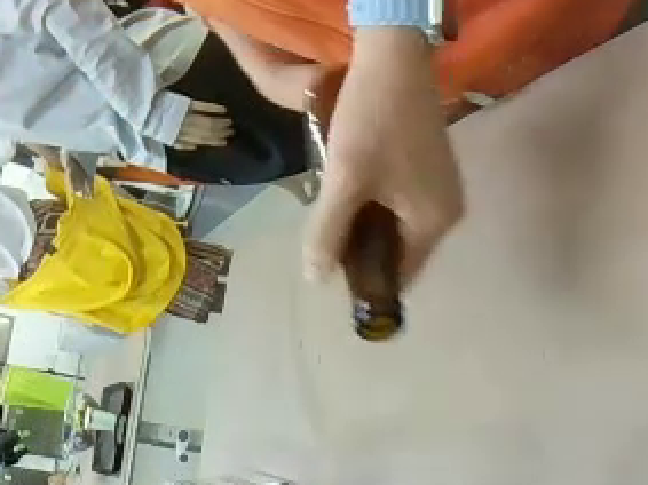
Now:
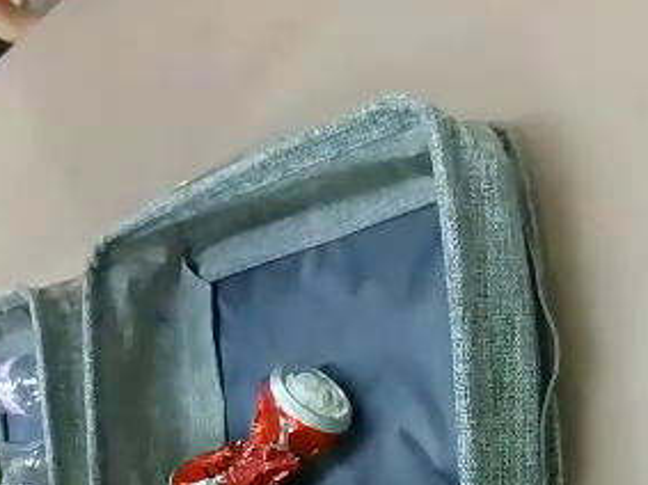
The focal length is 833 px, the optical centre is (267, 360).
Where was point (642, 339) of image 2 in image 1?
out of view
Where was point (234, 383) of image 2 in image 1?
out of view
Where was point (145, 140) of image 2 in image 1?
[568, 357]
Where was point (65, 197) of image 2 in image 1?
[449, 380]
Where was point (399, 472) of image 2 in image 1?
out of view
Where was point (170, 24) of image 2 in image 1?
[619, 207]
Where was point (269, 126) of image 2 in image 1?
out of view
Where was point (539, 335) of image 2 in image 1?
out of view
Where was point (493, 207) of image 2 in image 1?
out of view
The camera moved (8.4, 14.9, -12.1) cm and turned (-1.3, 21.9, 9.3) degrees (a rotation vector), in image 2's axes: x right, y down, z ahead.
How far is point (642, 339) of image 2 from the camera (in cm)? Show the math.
Match in image 1: out of view, so can't triangulate
Depth by eye ≈ 34.3 cm
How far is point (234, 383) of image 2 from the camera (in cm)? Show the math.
Match in image 1: out of view, so can't triangulate
Depth by eye ≈ 53.9 cm
